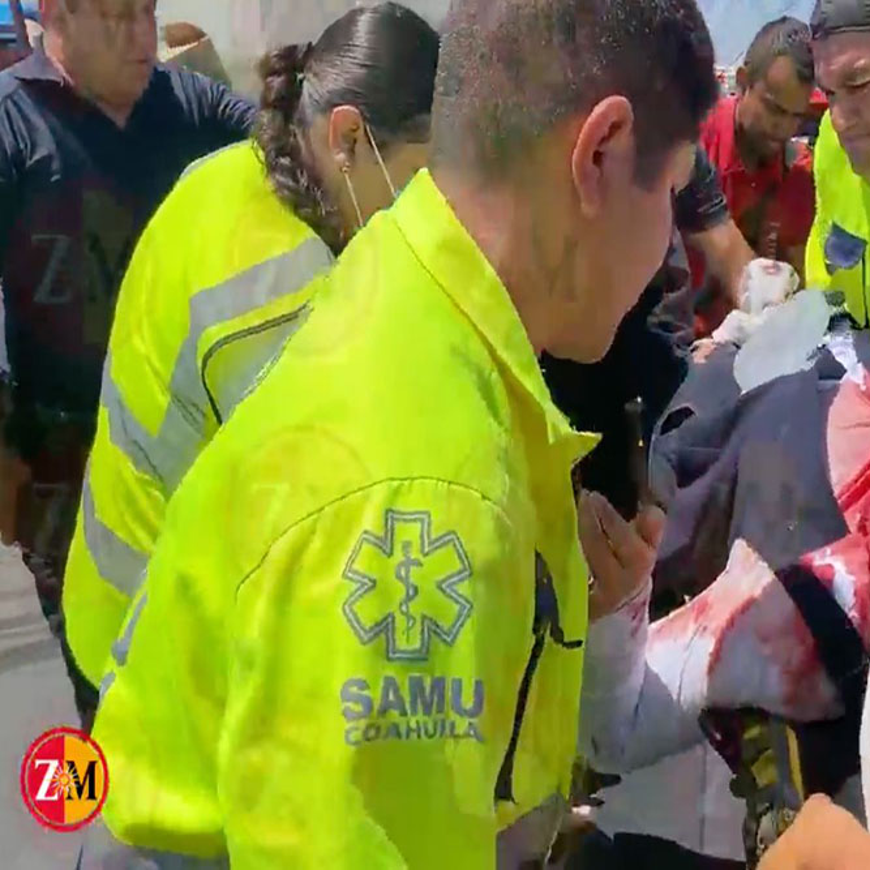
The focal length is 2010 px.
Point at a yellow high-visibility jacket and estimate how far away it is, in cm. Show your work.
Pixel: (181, 369)
Edges: (72, 647), (260, 154)
Apparent span = √((260 − 72)² + (647 − 154)²) = 528 px
Physical span ≈ 50.6 cm
Distance = focal length × physical span ÷ apparent span = 2010 × 50.6 ÷ 528 = 192.6 cm
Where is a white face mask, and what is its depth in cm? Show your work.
Pixel: (382, 172)
Edges: (360, 228), (371, 128)
Apparent span = √((371 − 360)² + (228 − 128)²) = 101 px
Physical span ≈ 9.6 cm
Distance = focal length × physical span ÷ apparent span = 2010 × 9.6 ÷ 101 = 191.0 cm
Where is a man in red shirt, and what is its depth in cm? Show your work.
Pixel: (766, 149)
Edges: (714, 324), (779, 18)
Apparent span = √((779 − 714)² + (324 − 18)²) = 313 px
Physical span ≈ 55.6 cm
Distance = focal length × physical span ÷ apparent span = 2010 × 55.6 ÷ 313 = 357.0 cm
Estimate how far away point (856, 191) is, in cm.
254.5
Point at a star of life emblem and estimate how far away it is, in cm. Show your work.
Pixel: (407, 586)
Edges: (406, 660), (408, 511)
Apparent span = √((408 − 406)² + (660 − 511)²) = 149 px
Physical span ≈ 9.9 cm
Distance = focal length × physical span ÷ apparent span = 2010 × 9.9 ÷ 149 = 133.6 cm
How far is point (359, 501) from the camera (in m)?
1.342
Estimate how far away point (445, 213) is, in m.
1.452
